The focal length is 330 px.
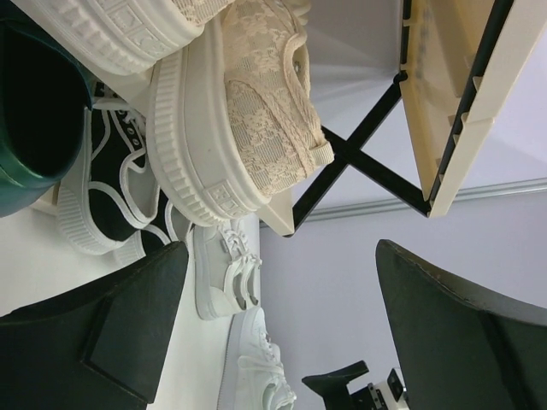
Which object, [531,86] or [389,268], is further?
[531,86]

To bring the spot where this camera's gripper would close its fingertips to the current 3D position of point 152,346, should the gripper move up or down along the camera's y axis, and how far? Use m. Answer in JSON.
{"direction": "down", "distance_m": 0.028}

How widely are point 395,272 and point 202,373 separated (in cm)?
60.6

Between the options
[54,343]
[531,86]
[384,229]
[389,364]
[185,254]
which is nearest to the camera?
[54,343]

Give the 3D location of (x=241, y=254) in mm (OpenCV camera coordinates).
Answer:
(-75, 100, 691)

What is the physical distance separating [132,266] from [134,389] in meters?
0.037

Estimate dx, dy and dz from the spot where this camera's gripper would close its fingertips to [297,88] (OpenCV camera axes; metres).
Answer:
(0.009, -0.079, 0.020)

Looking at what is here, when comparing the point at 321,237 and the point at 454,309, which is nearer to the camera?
the point at 454,309

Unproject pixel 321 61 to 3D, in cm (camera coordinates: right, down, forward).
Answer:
(6.8, -22.4, 51.8)

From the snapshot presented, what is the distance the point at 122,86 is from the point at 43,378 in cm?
15.8

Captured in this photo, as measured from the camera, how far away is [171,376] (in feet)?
1.742

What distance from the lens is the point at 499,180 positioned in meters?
0.922

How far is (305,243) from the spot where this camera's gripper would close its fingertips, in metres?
0.940

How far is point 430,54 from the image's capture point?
1.160ft

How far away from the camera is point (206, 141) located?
16.5 centimetres

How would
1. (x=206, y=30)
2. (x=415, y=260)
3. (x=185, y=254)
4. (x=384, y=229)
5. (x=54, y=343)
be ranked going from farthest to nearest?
(x=384, y=229) → (x=206, y=30) → (x=185, y=254) → (x=415, y=260) → (x=54, y=343)

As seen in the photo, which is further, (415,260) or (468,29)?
(468,29)

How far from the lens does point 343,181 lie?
0.925 metres

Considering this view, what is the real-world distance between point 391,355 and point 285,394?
1.072 feet

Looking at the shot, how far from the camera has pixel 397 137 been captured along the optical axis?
697mm

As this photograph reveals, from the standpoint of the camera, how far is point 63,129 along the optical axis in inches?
10.68

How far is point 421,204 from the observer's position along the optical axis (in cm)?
44.4

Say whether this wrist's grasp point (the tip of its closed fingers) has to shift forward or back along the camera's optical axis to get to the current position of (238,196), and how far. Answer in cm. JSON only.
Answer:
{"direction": "forward", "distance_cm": 2.8}

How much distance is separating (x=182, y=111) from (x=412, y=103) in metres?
0.415

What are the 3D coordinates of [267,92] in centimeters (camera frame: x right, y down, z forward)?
(-0.5, -5.7, 16.7)

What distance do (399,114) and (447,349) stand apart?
613mm

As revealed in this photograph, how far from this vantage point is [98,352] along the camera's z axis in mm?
79
